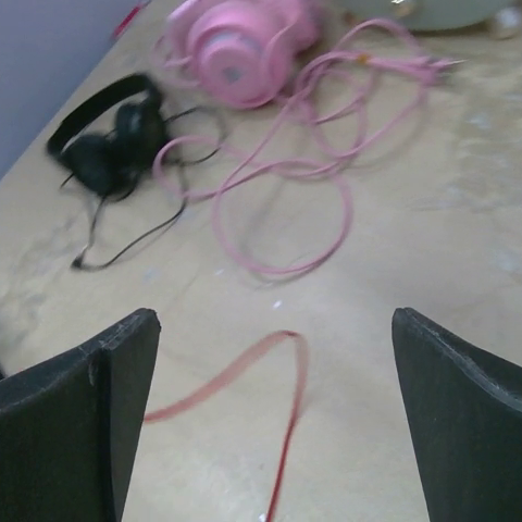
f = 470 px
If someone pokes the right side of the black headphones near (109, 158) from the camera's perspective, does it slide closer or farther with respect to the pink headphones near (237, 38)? farther
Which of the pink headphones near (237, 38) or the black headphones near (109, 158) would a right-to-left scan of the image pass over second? the black headphones
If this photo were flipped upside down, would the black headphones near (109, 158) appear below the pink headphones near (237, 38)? no
